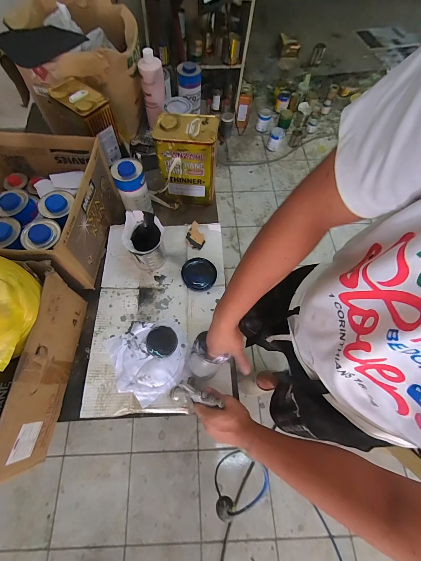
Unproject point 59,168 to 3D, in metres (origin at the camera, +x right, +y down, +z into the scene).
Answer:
(-0.468, -0.348, 0.712)

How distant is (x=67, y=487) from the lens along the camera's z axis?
1040 mm

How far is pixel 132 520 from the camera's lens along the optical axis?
101.6 cm

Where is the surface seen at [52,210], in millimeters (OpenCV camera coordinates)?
(-369, -164, 539)

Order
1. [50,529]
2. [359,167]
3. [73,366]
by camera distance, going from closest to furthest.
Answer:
[359,167]
[73,366]
[50,529]

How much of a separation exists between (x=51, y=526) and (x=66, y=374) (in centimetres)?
91.4

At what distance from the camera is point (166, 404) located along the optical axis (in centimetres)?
58.0

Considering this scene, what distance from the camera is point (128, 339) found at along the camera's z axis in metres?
0.623

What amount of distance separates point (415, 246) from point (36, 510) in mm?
1526

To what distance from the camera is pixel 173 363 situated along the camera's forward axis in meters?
0.605

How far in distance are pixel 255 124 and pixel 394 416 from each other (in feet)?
7.387

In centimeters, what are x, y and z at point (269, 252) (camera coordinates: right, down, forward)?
(8.2, -4.1, 36.0)

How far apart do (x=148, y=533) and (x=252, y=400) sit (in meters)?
0.646

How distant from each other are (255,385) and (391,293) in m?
1.068

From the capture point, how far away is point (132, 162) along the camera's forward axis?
0.626 meters

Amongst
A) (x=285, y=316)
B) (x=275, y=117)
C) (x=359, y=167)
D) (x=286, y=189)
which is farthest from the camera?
(x=275, y=117)

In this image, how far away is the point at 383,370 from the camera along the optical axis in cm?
29.9

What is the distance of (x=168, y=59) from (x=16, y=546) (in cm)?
239.8

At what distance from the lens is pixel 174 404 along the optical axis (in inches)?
22.83

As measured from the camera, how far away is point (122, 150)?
77.8cm

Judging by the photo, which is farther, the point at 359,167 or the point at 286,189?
the point at 286,189

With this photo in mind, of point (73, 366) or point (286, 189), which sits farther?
point (286, 189)

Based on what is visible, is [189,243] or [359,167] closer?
[359,167]
